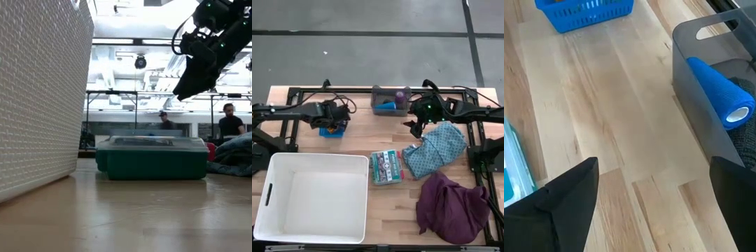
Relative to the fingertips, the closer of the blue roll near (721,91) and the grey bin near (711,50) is the blue roll.
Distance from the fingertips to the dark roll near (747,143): 16 cm.
